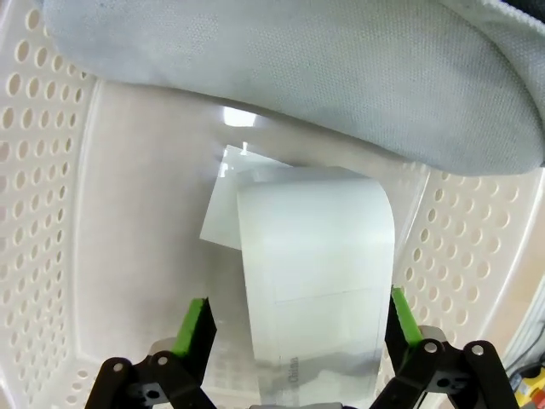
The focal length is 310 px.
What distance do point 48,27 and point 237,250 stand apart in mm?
138

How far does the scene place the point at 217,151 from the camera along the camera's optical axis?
150 mm

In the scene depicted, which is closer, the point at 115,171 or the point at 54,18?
the point at 54,18

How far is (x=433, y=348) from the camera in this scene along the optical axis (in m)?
0.09

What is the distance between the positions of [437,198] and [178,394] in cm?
15.6

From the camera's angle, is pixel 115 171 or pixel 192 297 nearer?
pixel 115 171

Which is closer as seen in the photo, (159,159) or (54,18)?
(54,18)

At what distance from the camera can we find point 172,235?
0.516ft

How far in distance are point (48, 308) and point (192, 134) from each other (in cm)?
12.1

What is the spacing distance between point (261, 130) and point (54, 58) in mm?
102

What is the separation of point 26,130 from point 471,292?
0.657 feet

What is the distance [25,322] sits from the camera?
0.11m

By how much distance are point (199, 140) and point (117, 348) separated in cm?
14.2

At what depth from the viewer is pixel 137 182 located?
0.15 m

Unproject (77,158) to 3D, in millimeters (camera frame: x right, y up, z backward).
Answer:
(-97, 25, -132)

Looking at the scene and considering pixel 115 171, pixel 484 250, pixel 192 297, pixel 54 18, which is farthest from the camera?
pixel 192 297

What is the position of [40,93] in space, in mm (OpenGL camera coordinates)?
(-89, 44, -88)

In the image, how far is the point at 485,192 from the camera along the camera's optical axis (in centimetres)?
12.3

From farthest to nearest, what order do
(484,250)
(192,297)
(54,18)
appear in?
(192,297) → (484,250) → (54,18)

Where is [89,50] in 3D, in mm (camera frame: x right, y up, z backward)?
(-70, 61, -93)

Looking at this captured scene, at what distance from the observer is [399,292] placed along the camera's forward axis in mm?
126

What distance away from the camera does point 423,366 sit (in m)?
0.08

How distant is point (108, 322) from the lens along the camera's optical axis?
16.4cm
